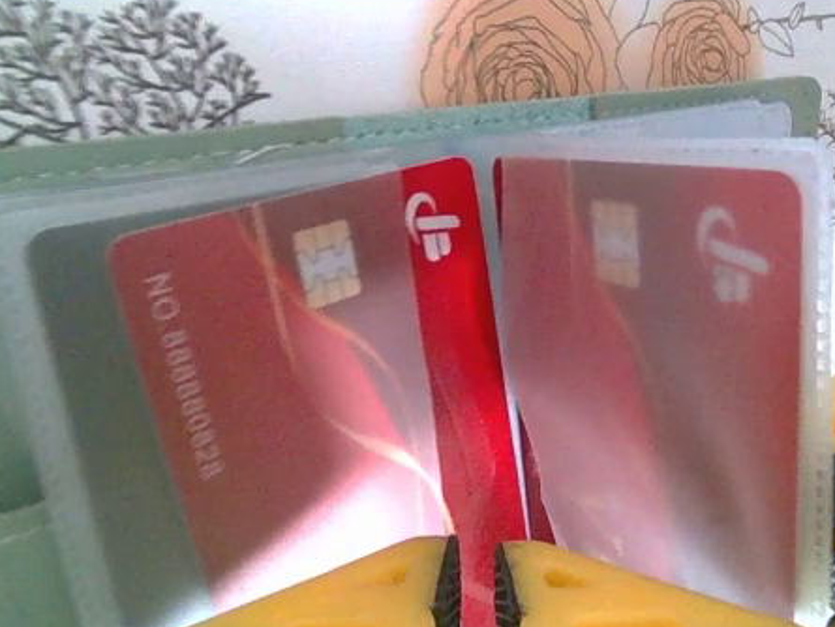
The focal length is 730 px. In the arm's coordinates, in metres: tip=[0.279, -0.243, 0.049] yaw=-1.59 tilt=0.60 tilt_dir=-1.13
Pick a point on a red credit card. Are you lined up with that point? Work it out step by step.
Red credit card: at (475, 472)
Going straight down, the gripper lands at: (409, 504)
Offset right in the picture ≈ 0.013 m
Offset up in the picture ≈ 0.001 m
Picture right, in the arm's axes = (cos(yaw), sin(yaw)) = (cos(-1.59), sin(-1.59)) = (-0.019, -1.000)
Picture up, in the arm's axes = (-sin(yaw), cos(yaw)) = (1.000, -0.019)
Move = offset right × picture right + offset up × picture up = 0.013 × (-0.019, -1.000) + 0.001 × (1.000, -0.019) = (0.001, -0.013) m
New position = tip + move = (0.279, -0.243) + (0.001, -0.013) = (0.280, -0.256) m
Length of the move = √(0.001² + (-0.013)²) = 0.013 m
Lined up (within 0.02 m)? 0.013 < 0.02, so yes
